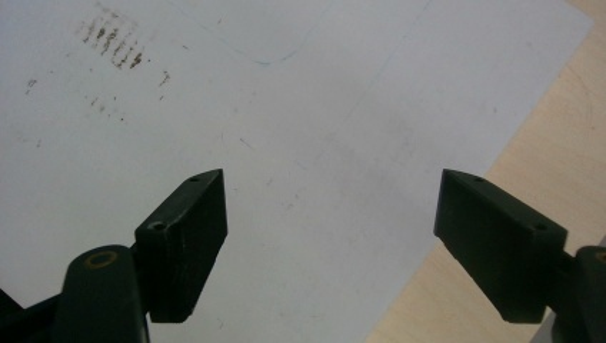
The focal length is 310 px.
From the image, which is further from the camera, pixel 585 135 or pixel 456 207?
pixel 585 135

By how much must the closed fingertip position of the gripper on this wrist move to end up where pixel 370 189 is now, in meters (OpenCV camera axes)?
(0.050, 0.009, 0.154)

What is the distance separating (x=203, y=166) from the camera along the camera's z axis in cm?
27.6

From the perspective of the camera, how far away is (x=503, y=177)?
27.3 cm

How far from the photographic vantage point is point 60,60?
11.50 inches

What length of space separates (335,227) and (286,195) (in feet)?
0.165

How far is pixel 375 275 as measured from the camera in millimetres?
261

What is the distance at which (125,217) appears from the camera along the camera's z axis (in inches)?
10.92

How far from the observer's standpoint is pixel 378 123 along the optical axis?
27.0 centimetres

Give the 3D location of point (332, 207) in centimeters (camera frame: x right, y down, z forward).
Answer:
(2.6, 3.2, 26.7)

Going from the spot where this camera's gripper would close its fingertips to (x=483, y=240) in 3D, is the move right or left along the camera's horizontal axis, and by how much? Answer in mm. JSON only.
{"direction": "right", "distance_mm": 39}

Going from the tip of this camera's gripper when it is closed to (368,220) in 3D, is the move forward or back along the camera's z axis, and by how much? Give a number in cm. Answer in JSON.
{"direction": "forward", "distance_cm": 15.2}

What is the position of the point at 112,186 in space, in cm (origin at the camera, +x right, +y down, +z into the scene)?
(-17.3, 1.4, 28.0)

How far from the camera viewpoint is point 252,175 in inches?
10.75

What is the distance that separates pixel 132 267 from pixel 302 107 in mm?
228

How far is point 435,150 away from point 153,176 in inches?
9.80

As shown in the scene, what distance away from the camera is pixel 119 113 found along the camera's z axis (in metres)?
0.285

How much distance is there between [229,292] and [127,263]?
0.222 metres

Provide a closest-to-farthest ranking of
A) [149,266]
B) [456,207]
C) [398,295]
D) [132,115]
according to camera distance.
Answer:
[149,266]
[456,207]
[398,295]
[132,115]

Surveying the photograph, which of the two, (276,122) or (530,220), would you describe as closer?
(530,220)

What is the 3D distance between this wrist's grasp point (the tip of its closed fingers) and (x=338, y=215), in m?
0.158

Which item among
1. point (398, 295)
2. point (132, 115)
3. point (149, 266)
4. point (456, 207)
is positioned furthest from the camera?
point (132, 115)

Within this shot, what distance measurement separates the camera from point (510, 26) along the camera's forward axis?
271mm

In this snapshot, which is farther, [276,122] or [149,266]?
[276,122]

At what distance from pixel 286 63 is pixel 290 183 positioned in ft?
0.354

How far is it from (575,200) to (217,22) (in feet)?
1.172

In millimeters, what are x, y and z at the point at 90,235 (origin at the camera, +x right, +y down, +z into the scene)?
(-191, 58, 278)
